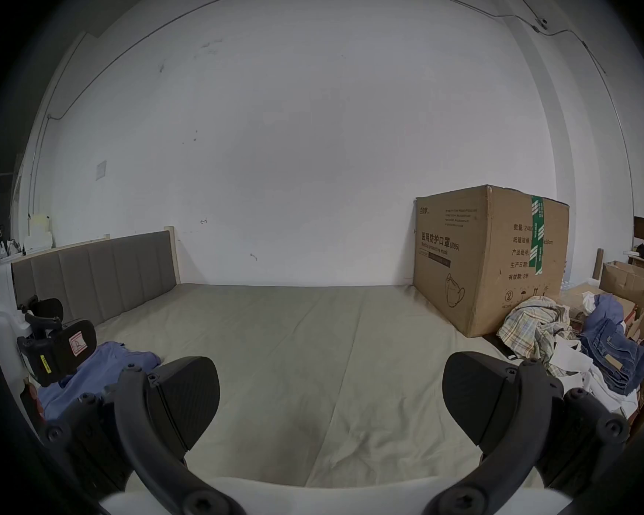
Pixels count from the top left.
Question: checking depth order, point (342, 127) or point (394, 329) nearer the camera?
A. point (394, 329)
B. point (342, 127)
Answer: A. point (394, 329)

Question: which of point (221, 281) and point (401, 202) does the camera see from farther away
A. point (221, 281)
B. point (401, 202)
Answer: A. point (221, 281)

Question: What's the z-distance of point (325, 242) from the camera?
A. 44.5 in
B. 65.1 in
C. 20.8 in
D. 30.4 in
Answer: A. 44.5 in

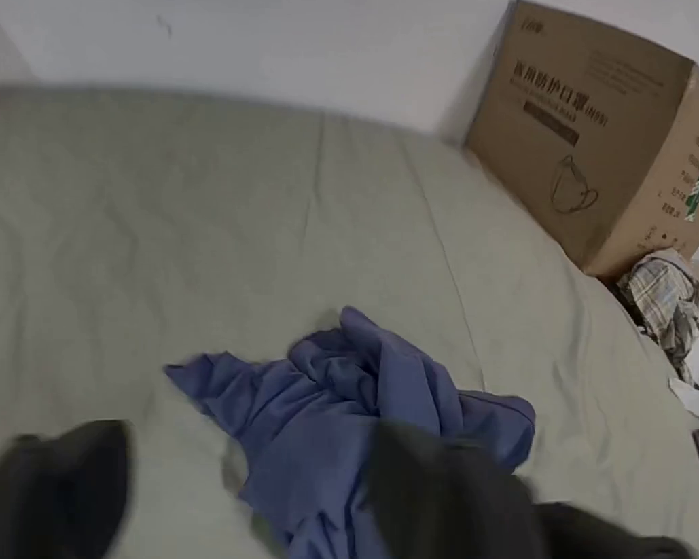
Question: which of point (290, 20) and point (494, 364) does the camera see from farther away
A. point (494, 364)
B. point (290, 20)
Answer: B. point (290, 20)

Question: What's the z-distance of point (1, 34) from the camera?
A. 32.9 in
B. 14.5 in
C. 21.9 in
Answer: C. 21.9 in

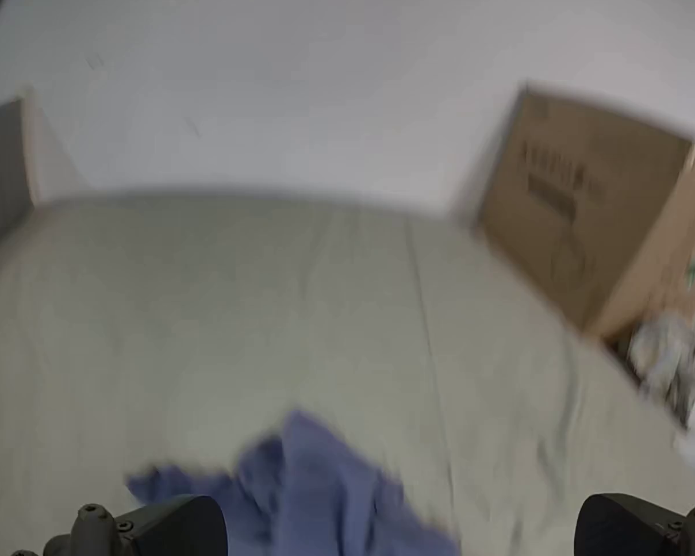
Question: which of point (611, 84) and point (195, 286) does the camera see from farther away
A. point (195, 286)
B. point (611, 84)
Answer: B. point (611, 84)

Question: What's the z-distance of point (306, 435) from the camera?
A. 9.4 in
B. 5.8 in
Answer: A. 9.4 in

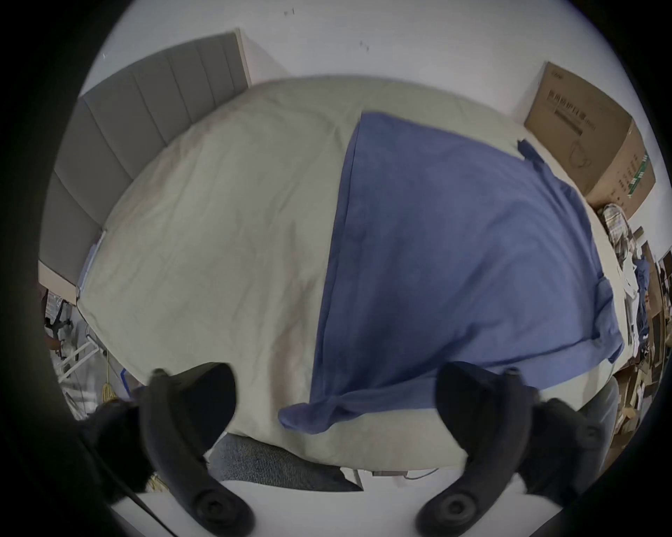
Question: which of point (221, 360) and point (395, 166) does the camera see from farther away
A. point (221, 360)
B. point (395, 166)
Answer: B. point (395, 166)

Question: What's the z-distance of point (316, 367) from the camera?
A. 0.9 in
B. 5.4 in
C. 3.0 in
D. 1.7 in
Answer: B. 5.4 in

